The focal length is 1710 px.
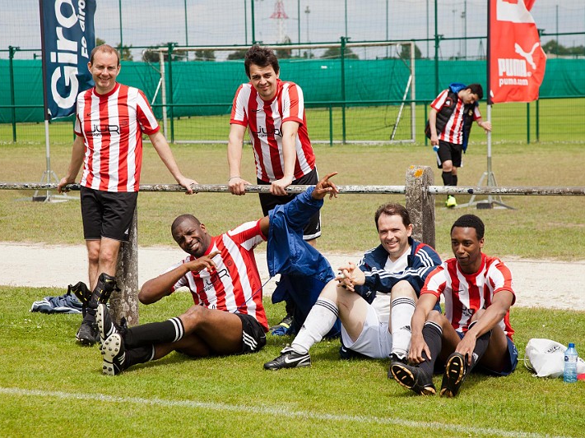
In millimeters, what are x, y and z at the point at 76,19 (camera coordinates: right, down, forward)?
(-3213, -2969, 25471)

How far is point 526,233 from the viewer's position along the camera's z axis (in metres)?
20.9

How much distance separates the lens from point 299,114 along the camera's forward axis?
39.3ft

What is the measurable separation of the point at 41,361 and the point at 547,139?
4333cm

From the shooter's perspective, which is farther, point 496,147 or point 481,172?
point 496,147

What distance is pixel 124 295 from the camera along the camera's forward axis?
12409 mm

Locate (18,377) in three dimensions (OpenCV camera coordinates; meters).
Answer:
(-1.57, 0.91, 9.85)

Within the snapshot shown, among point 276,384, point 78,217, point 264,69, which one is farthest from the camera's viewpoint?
point 78,217

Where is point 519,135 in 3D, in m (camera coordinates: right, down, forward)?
(7.61, -2.81, 57.36)

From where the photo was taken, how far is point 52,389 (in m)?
9.40

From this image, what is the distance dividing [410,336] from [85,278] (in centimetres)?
698

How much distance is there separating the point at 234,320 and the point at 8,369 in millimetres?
1450

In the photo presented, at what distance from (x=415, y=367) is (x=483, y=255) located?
1.09 meters

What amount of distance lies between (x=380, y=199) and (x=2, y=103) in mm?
31954

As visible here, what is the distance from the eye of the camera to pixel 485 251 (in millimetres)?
18584

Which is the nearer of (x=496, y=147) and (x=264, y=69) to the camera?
(x=264, y=69)

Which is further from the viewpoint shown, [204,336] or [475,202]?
[475,202]

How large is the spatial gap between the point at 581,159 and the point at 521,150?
5.88 meters

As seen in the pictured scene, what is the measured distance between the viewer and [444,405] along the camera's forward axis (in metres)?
8.72

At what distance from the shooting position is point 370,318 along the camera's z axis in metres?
10.5

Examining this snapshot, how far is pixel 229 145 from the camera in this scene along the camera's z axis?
12.4 metres

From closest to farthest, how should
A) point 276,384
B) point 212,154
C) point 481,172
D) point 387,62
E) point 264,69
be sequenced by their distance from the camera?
1. point 276,384
2. point 264,69
3. point 481,172
4. point 212,154
5. point 387,62

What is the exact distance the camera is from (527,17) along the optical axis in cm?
2552
